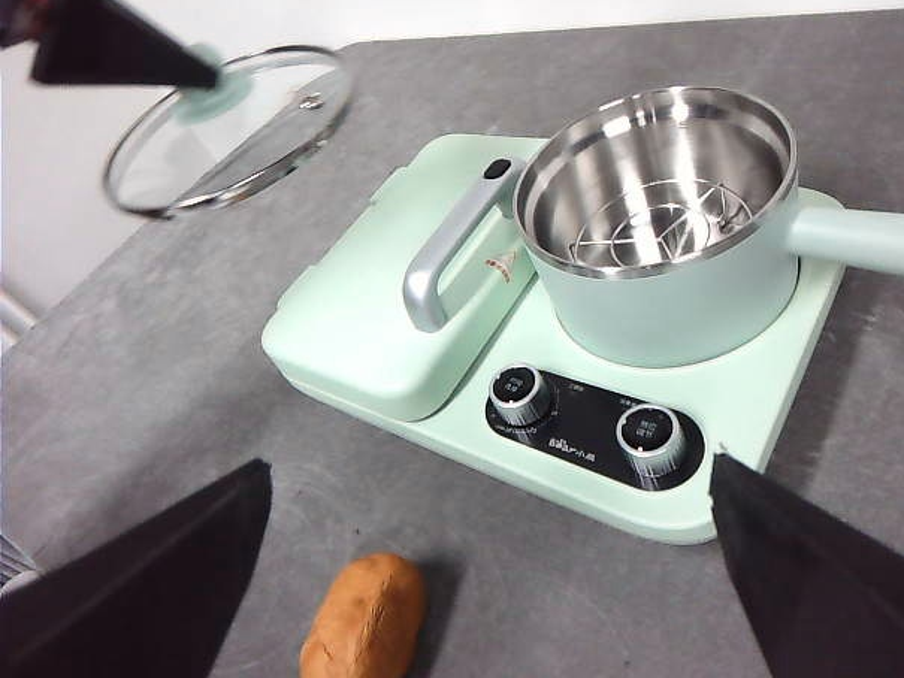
### Give the lateral move that would center the gripper on the steamer at x=658, y=247.
right: 4 inches

